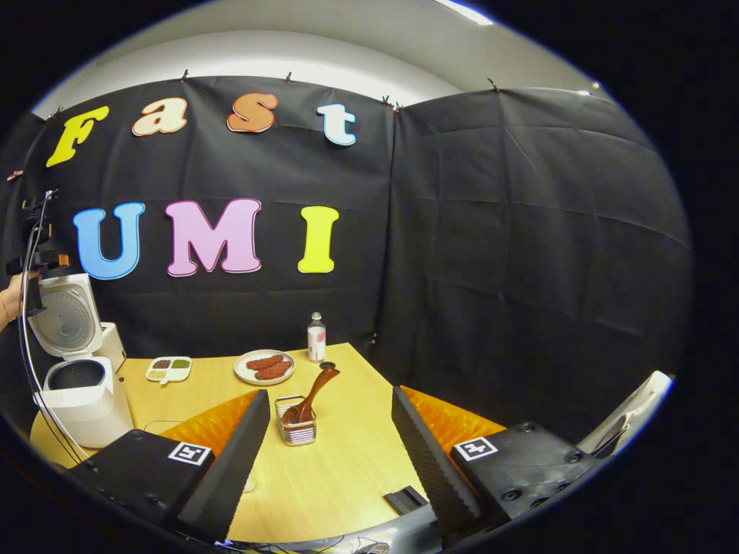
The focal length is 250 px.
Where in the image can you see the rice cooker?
[81, 400]

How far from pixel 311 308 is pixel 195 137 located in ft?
3.075

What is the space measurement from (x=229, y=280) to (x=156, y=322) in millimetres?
356

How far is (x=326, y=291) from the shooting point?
1.028 metres

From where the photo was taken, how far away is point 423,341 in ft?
3.371

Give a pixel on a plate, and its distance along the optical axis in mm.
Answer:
(265, 367), 680 mm

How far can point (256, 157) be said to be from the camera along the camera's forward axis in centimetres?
77.8

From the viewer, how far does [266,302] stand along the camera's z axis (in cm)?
88.9

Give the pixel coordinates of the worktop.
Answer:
(334, 477)

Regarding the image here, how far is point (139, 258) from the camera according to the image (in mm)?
585

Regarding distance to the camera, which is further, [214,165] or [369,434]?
[214,165]

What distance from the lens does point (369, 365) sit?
76.6 cm

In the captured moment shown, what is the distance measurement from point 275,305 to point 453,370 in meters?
0.784

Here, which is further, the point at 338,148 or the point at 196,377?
the point at 338,148

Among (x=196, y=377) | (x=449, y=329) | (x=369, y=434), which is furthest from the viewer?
(x=449, y=329)

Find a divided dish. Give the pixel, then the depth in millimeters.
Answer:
(168, 369), 538 millimeters

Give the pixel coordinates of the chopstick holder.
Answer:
(297, 428)

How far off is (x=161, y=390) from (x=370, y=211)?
1131 millimetres

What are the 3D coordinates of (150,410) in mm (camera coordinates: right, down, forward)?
(-535, 395, 346)

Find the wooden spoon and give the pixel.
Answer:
(312,393)

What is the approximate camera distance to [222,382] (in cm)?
57.4

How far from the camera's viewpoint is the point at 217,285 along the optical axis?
2.544ft

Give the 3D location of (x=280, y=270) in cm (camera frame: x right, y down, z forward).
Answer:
(-33.9, -2.9, 90.4)
